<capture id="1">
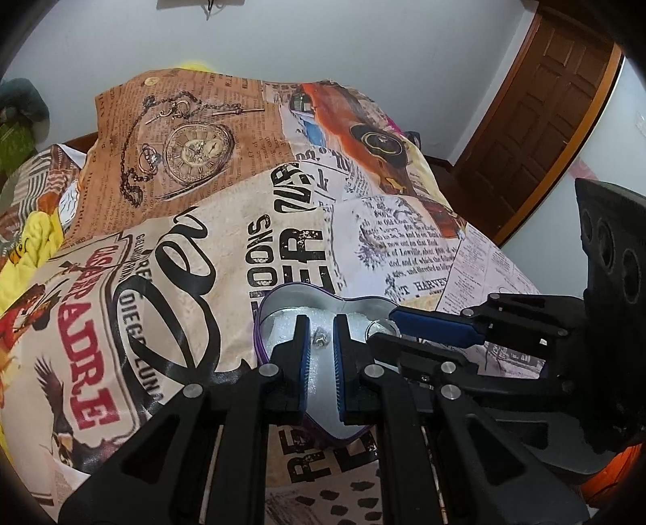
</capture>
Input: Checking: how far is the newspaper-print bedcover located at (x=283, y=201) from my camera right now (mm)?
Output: approx. 230 millimeters
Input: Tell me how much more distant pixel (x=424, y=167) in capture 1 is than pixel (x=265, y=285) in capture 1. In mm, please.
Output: approx. 413 millimeters
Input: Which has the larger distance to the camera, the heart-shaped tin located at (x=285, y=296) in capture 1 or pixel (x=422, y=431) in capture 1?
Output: the heart-shaped tin located at (x=285, y=296) in capture 1
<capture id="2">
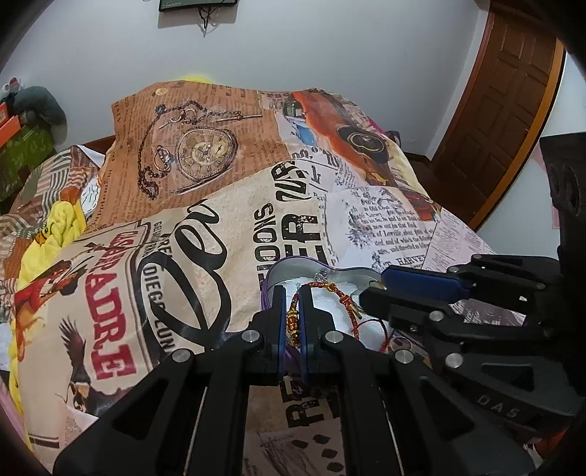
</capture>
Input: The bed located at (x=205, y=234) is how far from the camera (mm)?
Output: approx. 219 millimeters
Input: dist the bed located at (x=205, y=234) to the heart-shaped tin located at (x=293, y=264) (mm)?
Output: approx. 105 millimeters
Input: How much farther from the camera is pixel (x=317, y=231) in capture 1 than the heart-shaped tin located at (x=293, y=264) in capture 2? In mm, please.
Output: 51 millimeters
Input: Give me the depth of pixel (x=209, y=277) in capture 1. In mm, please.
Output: approx. 188 millimeters
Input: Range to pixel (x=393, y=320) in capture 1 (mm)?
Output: approx. 146 millimeters
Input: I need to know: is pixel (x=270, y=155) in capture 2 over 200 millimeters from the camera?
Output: yes
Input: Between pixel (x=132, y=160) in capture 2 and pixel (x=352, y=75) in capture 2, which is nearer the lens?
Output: pixel (x=132, y=160) in capture 2
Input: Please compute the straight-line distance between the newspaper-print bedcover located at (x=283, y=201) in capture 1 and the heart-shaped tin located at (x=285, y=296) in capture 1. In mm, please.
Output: approx. 112 millimeters
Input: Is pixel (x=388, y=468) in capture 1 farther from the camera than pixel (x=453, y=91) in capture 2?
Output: no
